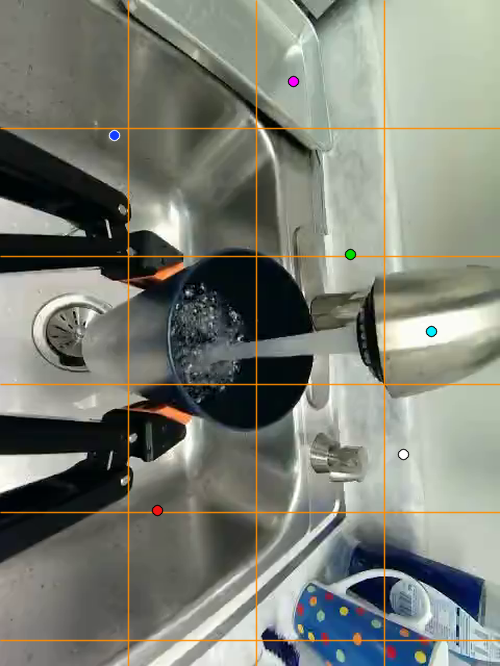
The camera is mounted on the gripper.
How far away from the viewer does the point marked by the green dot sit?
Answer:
0.392 m
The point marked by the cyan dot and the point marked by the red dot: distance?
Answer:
0.399 m
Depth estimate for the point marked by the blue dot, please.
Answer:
0.328 m
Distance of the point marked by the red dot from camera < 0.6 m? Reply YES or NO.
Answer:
YES
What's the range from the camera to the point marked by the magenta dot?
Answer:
0.373 m
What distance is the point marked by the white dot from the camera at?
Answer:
0.349 m
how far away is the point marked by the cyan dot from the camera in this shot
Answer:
0.091 m
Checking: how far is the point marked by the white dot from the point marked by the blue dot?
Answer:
0.589 m
